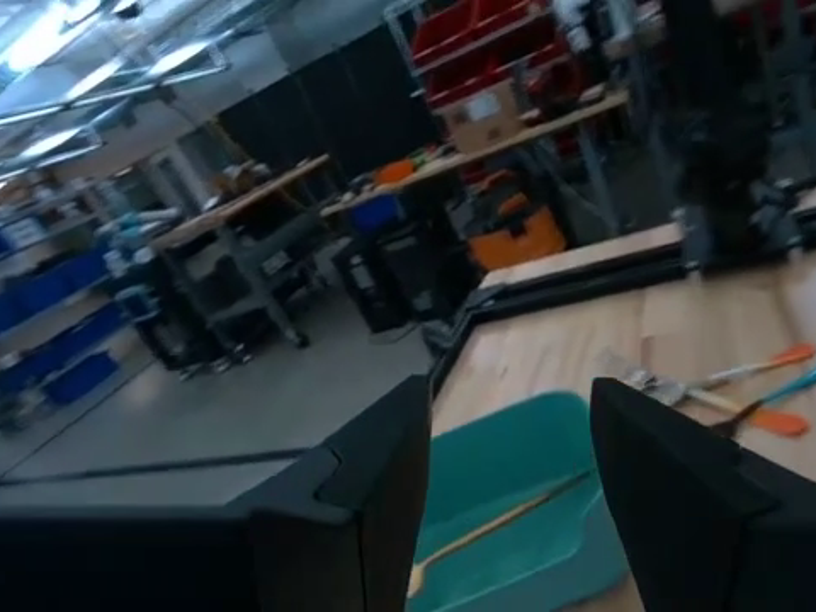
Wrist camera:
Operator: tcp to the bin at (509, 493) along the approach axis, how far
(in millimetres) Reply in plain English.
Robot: Projected onto the approach axis, the distance from the fingertips to the bin at (509, 493) comes to 288 millimetres.
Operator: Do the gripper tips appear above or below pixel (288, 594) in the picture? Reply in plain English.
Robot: The gripper tips appear above pixel (288, 594) in the picture.
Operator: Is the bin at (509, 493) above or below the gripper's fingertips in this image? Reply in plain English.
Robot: The bin at (509, 493) appears below the gripper's fingertips in the image.
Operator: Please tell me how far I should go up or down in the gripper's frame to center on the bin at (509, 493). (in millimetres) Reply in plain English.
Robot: The up/down offset of the bin at (509, 493) from the tool axis, in the gripper's own frame, is 249 millimetres down.
